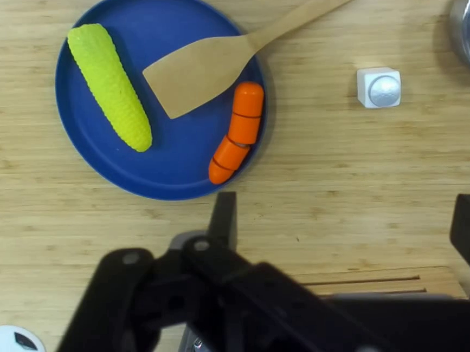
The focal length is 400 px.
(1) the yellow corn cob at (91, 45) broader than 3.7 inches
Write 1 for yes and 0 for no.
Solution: 0
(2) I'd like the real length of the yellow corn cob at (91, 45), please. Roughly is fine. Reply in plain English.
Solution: Approximately 6 inches.
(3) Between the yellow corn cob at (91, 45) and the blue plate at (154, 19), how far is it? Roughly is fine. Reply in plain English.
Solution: It's about 3 inches.
